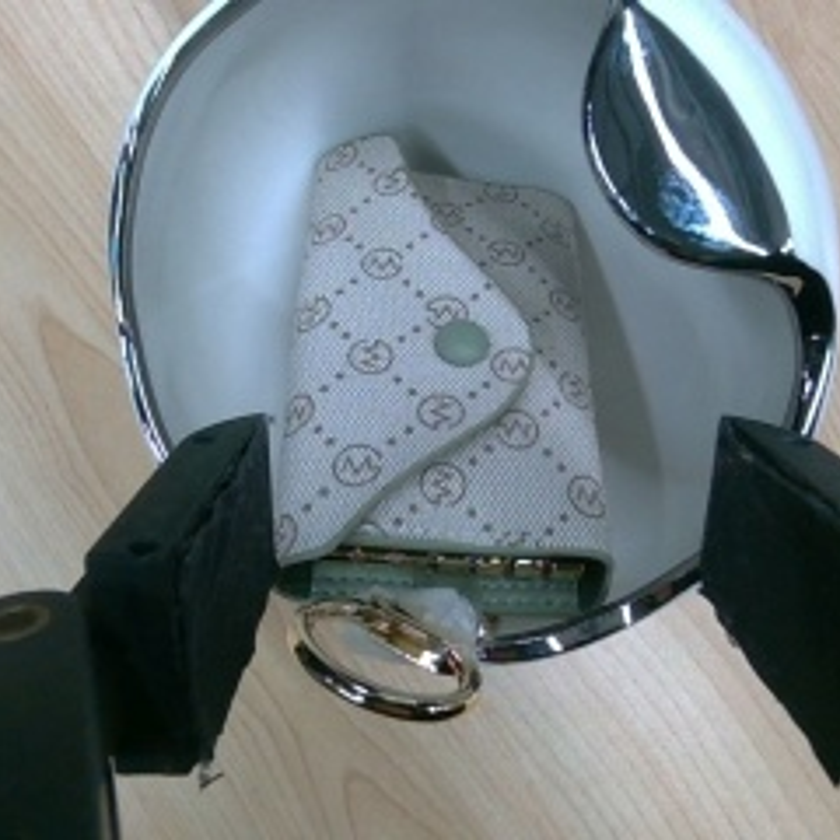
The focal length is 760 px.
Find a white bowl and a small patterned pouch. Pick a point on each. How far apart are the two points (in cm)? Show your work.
White bowl: pixel (288, 78), depth ≈ 16.0 cm
Small patterned pouch: pixel (439, 470), depth ≈ 13.7 cm
Offset in the image plane ≈ 8.7 cm
Depth offset = 16.0 - 13.7 = 2.3 cm
Total distance = √(offset in the image plane² + depth offset²) = √(8.7² + 2.3²) = 9.0 cm
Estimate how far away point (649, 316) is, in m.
0.162
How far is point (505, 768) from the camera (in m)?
0.221
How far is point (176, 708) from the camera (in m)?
0.070
